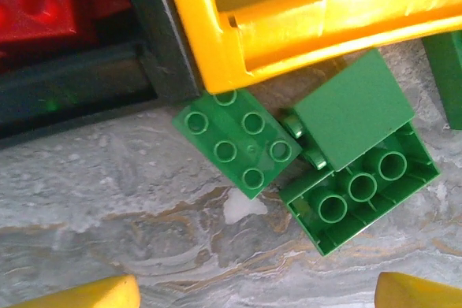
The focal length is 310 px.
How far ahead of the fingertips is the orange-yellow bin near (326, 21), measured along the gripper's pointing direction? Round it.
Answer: 2 in.
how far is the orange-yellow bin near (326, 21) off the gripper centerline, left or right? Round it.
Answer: Right: 1 in.
